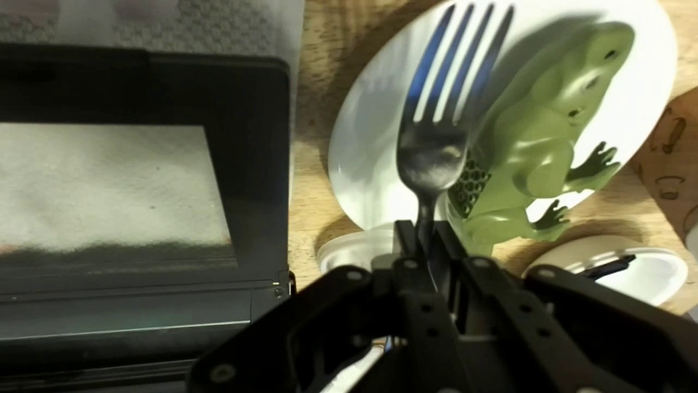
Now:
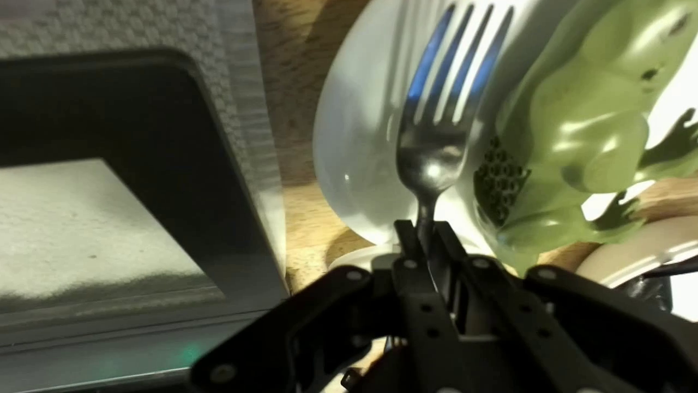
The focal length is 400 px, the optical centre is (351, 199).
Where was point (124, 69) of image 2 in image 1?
[246, 68]
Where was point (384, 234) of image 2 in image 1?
[370, 222]
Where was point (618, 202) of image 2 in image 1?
[553, 208]
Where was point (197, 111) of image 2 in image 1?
[280, 100]
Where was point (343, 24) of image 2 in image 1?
[364, 52]
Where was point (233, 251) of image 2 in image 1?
[259, 216]
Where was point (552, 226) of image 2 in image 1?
[502, 222]
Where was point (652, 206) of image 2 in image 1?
[582, 224]
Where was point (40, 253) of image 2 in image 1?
[76, 210]
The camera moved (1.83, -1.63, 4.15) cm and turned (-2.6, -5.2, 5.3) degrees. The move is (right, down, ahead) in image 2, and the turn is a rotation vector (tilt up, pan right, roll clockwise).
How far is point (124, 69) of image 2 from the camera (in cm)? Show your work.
Match in image 1: (246, 68)
Lens distortion: small
Without the rotation = (246, 68) rotated by (2.6, 5.2, -5.3) degrees = (270, 59)
Parallax in x = 270 - 124 = 146 px
Pixels from centre = 270 - 351 = -81 px
Depth = (focal length * move right - pixels from centre * move ahead) / parallax = (400 * 1.83 - (-81) * 4.15) / 146 = (732 - (-336.15)) / 146 = 1068.15 / 146 = 7.3 cm
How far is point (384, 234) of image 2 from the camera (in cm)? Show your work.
Match in image 1: (370, 222)
Lens distortion: small
Without the rotation = (370, 222) rotated by (2.6, 5.2, -5.3) degrees = (408, 200)
Parallax in y = 200 - 234 = -34 px
Pixels from centre = 200 - 199 = 1 px
Depth = (focal length * move down - pixels from centre * move ahead) / parallax = (400 * (-1.63) - 1 * 4.15) / (-34) = (-652 - 4.15) / (-34) = -656.15 / (-34) = 19.3 cm
